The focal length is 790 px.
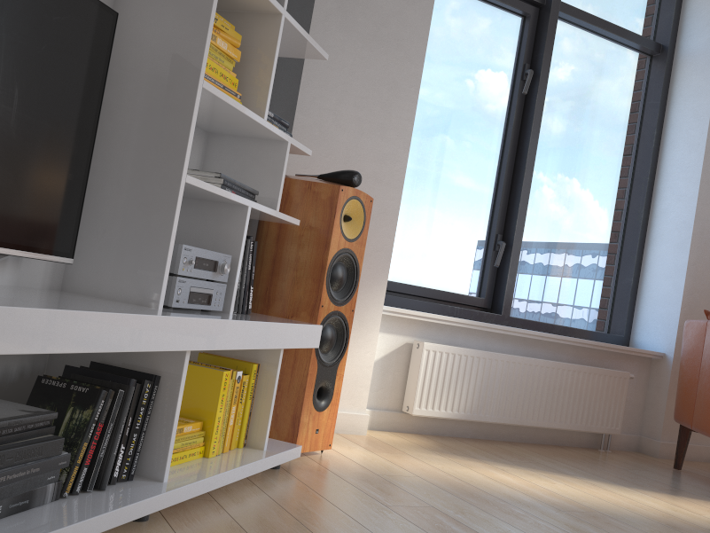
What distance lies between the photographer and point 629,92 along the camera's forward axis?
16.1ft

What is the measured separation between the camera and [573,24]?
4.67 metres

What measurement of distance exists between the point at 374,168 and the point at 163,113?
1644mm

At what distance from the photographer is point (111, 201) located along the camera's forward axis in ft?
6.79

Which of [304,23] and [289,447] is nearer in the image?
[289,447]

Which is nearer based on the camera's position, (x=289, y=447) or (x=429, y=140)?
(x=289, y=447)

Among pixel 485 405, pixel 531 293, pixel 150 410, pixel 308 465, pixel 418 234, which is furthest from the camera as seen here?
pixel 531 293

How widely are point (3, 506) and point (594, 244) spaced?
399cm

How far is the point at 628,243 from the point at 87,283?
372cm

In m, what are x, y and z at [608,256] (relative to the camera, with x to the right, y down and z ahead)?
(1.58, -0.06, 4.88)

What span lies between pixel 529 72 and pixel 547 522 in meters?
2.72

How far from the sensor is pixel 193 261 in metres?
2.12

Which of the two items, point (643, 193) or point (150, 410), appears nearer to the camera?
point (150, 410)

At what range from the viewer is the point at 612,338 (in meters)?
4.75

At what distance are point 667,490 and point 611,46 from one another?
271 centimetres

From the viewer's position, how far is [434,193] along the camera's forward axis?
4.28 meters

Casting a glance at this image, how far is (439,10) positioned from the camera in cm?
425

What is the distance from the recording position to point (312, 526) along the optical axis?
206cm

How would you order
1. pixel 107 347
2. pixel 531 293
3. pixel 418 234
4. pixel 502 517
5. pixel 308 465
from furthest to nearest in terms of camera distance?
1. pixel 531 293
2. pixel 418 234
3. pixel 308 465
4. pixel 502 517
5. pixel 107 347

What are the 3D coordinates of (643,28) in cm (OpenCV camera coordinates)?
(182, -150, 494)

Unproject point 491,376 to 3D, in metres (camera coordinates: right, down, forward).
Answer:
(0.69, 0.56, 3.98)

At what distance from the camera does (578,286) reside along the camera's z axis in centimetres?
478

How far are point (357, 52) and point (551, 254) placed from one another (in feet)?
6.09
